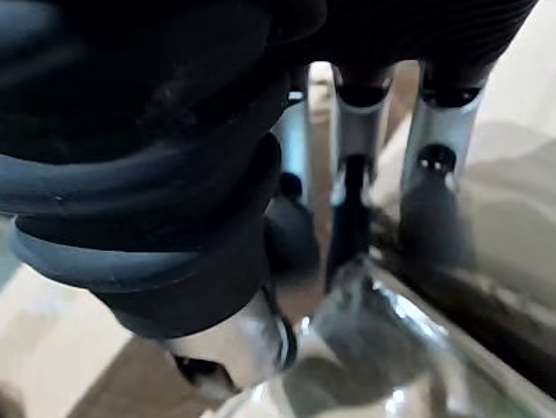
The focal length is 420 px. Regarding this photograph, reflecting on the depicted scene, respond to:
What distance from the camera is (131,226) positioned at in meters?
0.061

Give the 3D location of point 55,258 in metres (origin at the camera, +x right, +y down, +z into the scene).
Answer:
(-0.033, 0.007, 0.062)

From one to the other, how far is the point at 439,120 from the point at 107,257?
0.290ft

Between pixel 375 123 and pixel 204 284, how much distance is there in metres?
0.073

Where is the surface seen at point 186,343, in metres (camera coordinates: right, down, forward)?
(-0.017, 0.025, 0.077)

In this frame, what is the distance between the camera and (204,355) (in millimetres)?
81

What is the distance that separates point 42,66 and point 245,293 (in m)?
0.047

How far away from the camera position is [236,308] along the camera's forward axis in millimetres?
76

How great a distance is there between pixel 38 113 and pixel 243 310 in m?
0.046

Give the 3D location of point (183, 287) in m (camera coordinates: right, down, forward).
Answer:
(-0.015, 0.013, 0.067)

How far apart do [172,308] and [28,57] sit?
1.62 inches

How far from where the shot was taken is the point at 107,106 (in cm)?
5.1

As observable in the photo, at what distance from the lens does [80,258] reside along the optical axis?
0.062m

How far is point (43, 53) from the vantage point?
4.5cm

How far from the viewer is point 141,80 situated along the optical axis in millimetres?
50

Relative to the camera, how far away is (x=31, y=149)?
0.054m

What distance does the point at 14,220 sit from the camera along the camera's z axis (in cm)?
6.4

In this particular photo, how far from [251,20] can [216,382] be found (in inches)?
2.71
